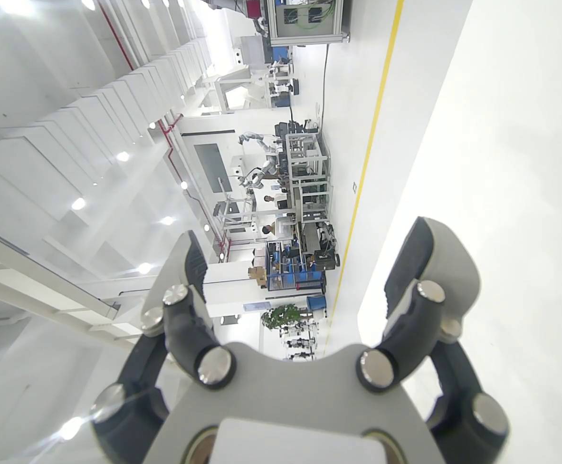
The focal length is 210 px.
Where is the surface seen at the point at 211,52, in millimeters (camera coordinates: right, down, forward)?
(-1978, -5182, 5895)

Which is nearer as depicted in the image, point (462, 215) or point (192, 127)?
point (462, 215)

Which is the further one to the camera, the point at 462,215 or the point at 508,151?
the point at 462,215

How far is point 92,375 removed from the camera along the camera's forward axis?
475.4 centimetres

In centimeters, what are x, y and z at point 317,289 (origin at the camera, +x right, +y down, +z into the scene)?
(108.6, 163.2, 619.8)

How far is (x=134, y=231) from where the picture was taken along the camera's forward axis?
5416mm

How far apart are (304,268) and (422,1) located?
17.040 ft

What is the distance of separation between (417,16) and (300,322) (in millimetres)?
6977

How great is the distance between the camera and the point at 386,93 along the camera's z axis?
166.8cm

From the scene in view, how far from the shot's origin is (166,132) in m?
5.84

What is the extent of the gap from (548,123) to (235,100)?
7.33 m

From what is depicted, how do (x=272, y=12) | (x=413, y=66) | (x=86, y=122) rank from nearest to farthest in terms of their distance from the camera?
(x=413, y=66) < (x=272, y=12) < (x=86, y=122)

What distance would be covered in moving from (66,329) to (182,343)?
659.5cm

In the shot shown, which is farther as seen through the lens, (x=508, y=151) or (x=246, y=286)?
(x=246, y=286)

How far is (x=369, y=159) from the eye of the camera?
7.167 ft

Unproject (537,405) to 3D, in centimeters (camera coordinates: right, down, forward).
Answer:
(24.8, 16.7, 19.3)

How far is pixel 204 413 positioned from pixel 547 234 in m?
0.28

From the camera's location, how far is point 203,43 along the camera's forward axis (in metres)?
5.72

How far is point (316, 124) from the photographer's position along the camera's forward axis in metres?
4.77

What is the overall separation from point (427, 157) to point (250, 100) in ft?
22.89

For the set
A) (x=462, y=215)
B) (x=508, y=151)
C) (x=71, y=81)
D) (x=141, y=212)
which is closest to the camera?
(x=508, y=151)

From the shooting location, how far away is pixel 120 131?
4.16 metres

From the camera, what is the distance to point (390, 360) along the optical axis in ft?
0.20
